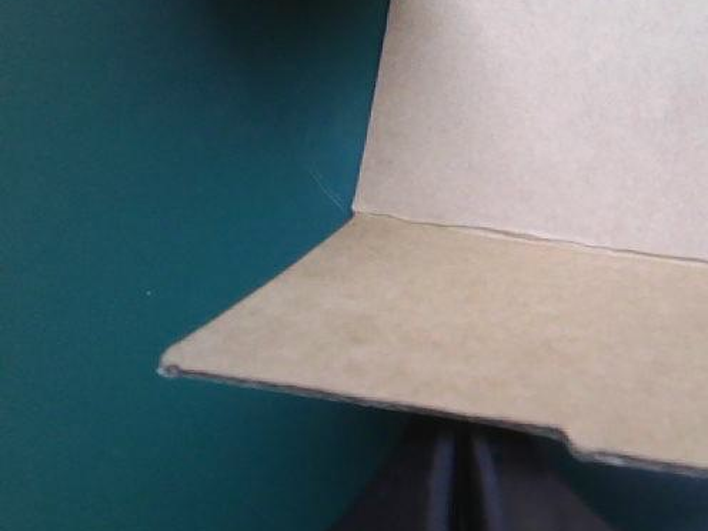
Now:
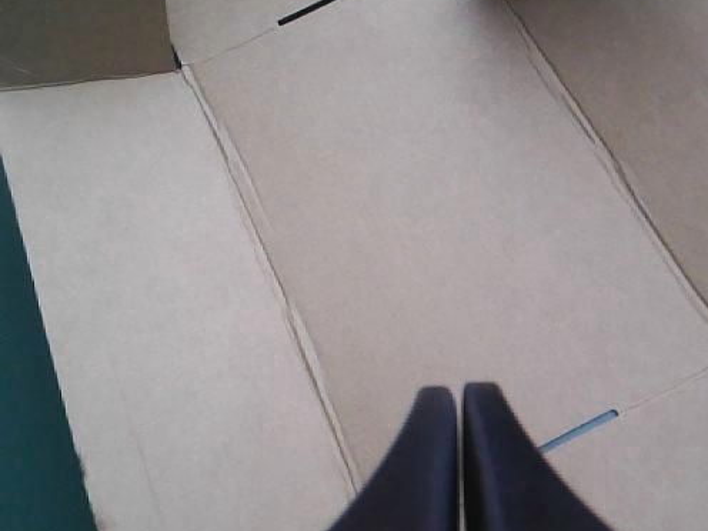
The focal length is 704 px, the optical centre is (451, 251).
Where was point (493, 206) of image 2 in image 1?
out of view
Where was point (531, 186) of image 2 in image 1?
out of view
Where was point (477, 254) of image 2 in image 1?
out of view
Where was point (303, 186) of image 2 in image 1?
out of view
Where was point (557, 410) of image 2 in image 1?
[596, 235]
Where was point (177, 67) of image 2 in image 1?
out of view
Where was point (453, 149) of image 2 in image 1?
out of view
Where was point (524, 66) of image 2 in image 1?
out of view
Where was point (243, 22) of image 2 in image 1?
out of view
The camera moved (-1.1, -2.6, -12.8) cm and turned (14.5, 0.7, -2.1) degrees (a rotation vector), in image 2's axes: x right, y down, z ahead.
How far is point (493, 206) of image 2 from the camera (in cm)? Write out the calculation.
Same point in image 1: out of view, so can't triangulate
Estimated depth ≈ 34.4 cm
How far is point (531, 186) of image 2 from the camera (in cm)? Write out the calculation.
Same point in image 1: out of view, so can't triangulate
Estimated depth ≈ 34.6 cm
